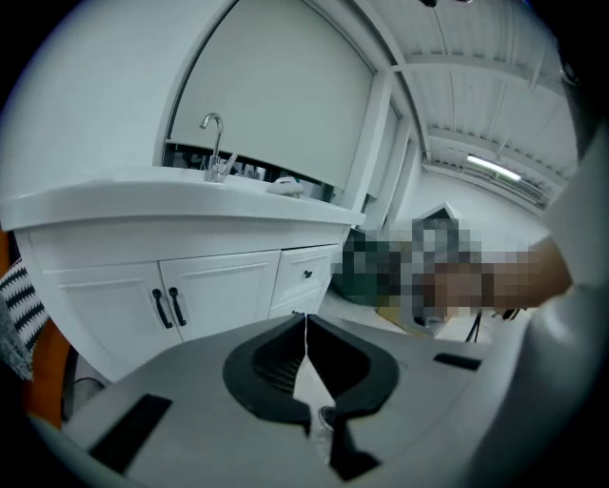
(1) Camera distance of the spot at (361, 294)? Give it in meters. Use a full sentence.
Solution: Seen from the camera, the spot at (361, 294) lies at a depth of 1.195 meters.
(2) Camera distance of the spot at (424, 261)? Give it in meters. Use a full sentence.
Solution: Seen from the camera, the spot at (424, 261) lies at a depth of 0.153 meters.
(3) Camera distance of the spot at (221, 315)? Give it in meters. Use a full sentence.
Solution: Seen from the camera, the spot at (221, 315) lies at a depth of 0.360 meters.
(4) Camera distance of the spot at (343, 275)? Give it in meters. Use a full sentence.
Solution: Seen from the camera, the spot at (343, 275) lies at a depth of 1.193 meters.
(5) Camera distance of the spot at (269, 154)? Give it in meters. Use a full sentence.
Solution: Seen from the camera, the spot at (269, 154) lies at a depth of 0.884 meters.
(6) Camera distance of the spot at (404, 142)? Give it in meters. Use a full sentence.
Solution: Seen from the camera, the spot at (404, 142) lies at a depth of 1.783 meters.
